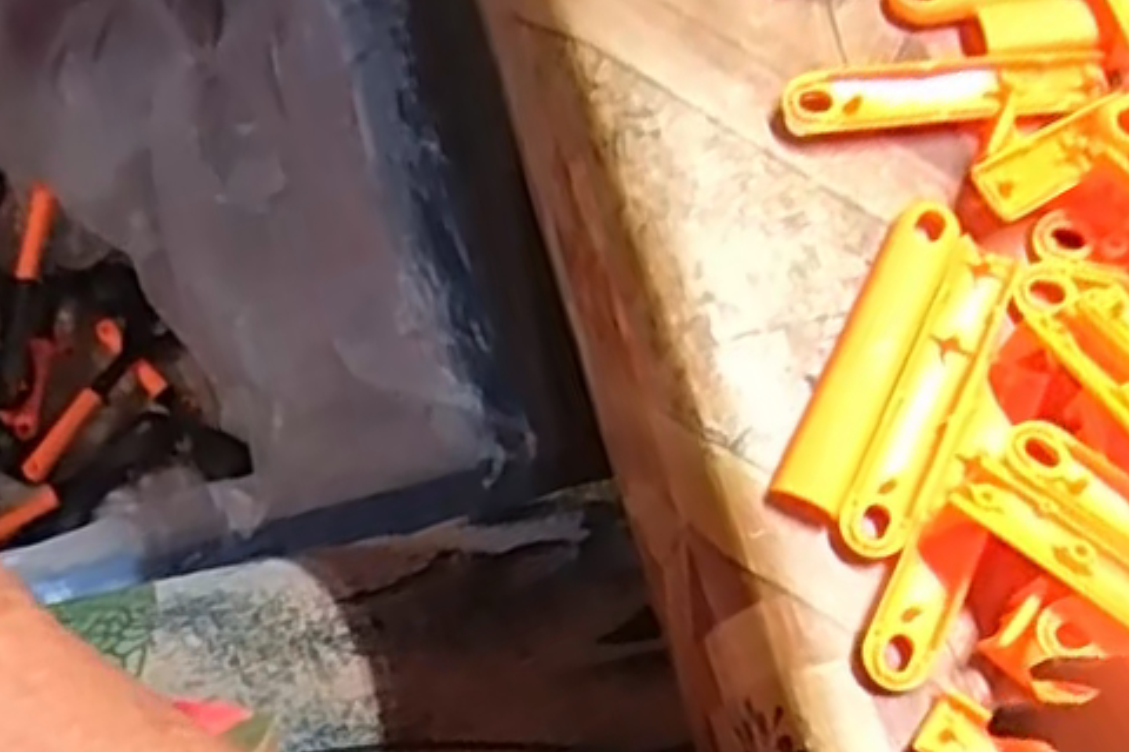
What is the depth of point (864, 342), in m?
0.273
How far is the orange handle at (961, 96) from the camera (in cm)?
29.3
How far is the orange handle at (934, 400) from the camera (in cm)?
27.2
